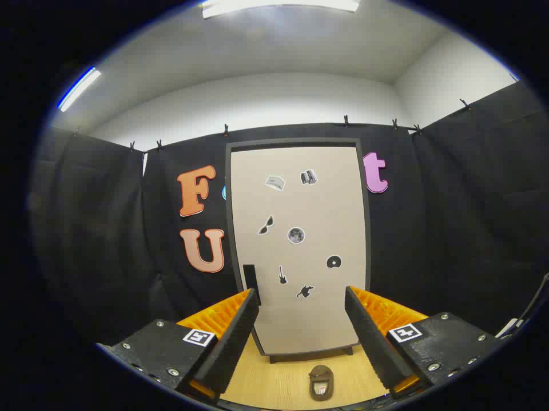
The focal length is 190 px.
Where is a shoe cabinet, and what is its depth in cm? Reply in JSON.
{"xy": [299, 245], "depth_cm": 46.4}
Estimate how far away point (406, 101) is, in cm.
127.7
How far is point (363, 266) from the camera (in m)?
0.476
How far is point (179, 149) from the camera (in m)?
1.027
